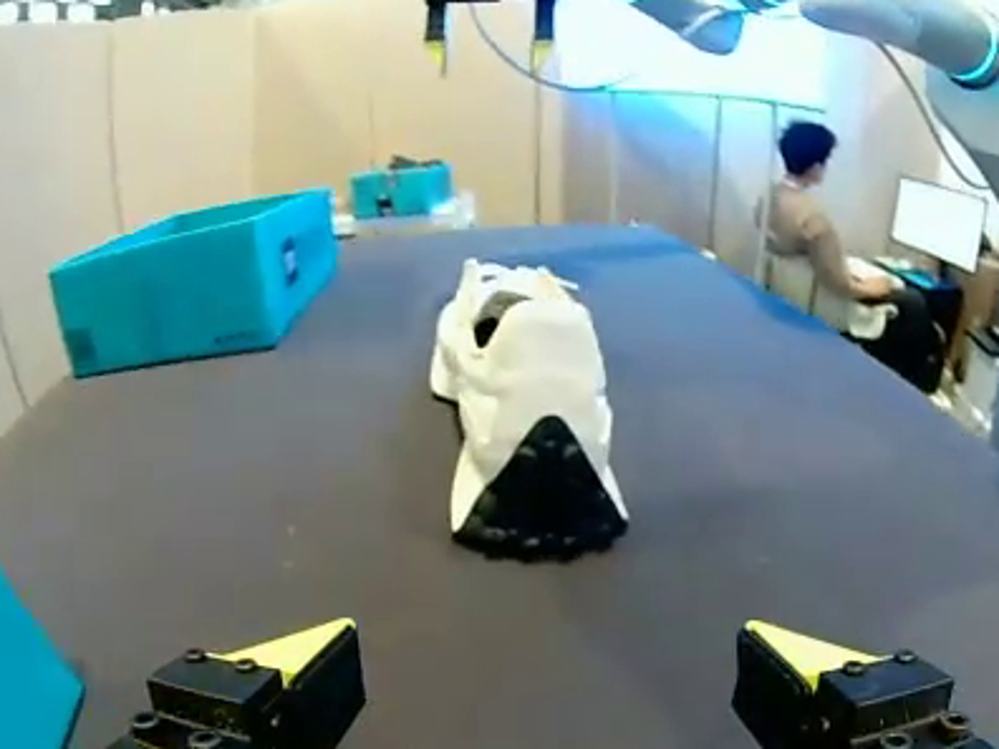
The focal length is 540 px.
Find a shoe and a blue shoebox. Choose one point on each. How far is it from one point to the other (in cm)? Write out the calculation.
Shoe: at (520, 371), depth ~ 22.2 cm
Blue shoebox: at (208, 283), depth ~ 45.0 cm
Offset across the image ~ 36.2 cm
Depth offset = 45.0 - 22.2 = 22.8 cm
Distance = sqrt(offset across the image**2 + depth offset**2) = sqrt(36.2**2 + 22.8**2) = 42.8 cm
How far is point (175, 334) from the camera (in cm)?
46.7
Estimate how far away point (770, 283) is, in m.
2.139
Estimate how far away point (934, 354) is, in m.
2.000
